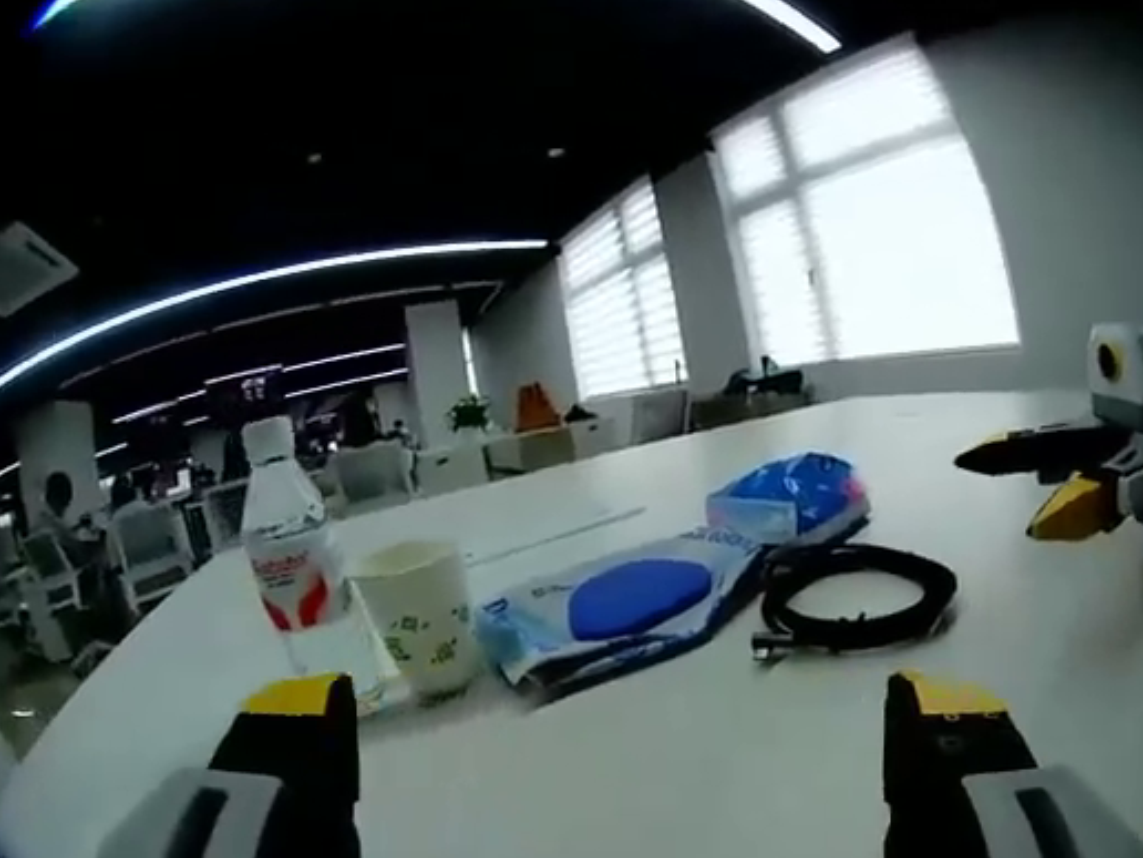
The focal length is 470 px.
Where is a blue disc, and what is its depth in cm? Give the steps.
Pixel: (619, 606)
Endpoints: (568, 611), (711, 582)
Size in the image = √((711 - 568)² + (611 - 582)²) = 146 px
True size ≈ 10.2 cm
Distance from the camera = focal length · true size / size in the image = 470 · 10.2 / 146 = 32.8 cm
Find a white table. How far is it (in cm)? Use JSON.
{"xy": [663, 830], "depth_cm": 13.4}
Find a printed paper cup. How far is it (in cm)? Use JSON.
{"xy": [421, 615], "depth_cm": 23.4}
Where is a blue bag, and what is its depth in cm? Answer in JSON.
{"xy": [791, 495], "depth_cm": 36.3}
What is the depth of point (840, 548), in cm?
33.2
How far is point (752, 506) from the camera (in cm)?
38.8
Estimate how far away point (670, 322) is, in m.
3.563
